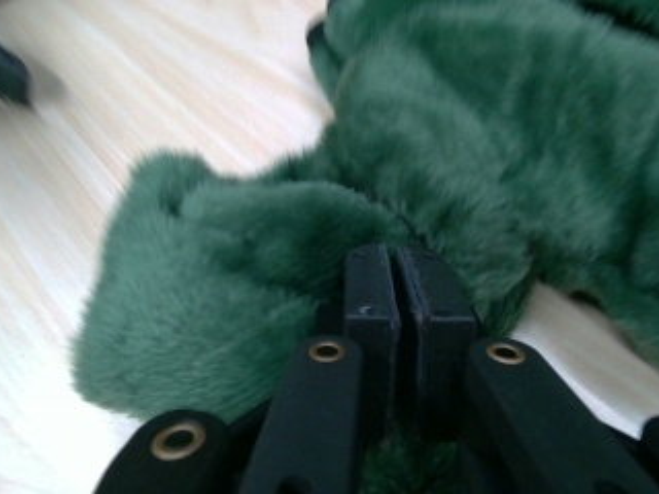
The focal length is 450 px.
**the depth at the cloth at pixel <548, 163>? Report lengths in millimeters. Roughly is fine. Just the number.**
108

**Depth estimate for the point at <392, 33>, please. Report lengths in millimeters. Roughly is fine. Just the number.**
130

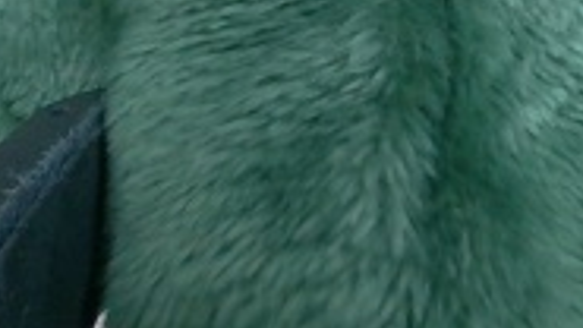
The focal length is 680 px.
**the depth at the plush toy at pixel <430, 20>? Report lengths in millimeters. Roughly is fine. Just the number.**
77

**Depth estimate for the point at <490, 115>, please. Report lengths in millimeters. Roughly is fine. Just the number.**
76

